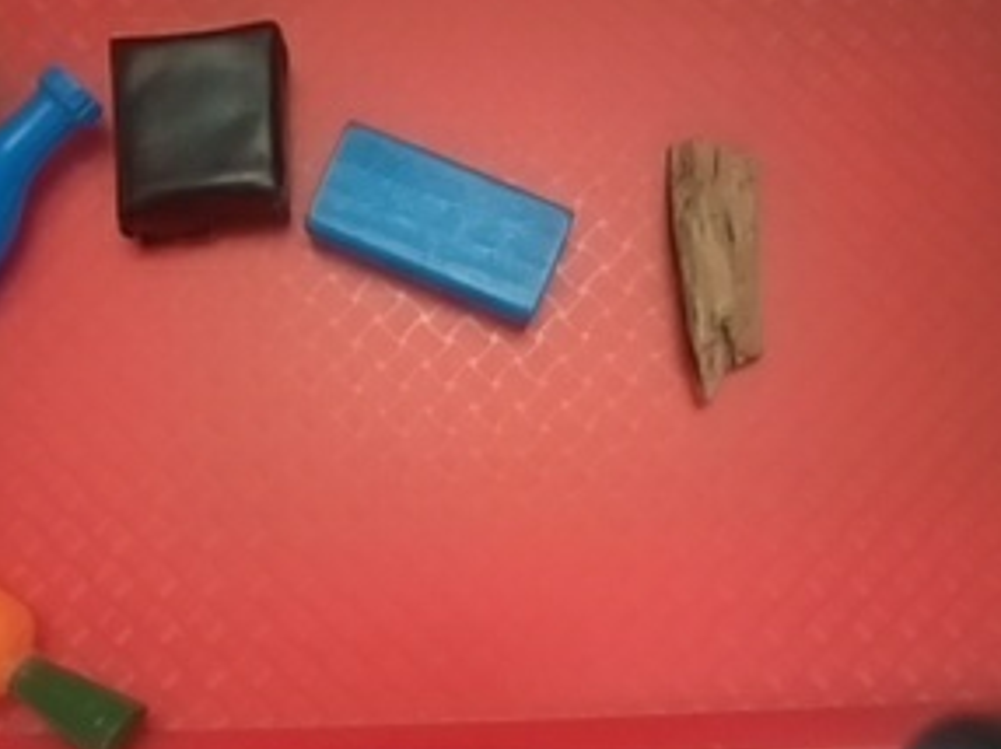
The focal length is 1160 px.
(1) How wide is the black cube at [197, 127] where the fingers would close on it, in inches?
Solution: 1.6 inches
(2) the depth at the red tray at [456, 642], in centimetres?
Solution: 28.8 centimetres
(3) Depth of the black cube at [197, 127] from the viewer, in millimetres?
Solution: 278 millimetres
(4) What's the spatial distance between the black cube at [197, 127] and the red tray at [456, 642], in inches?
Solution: 5.5 inches
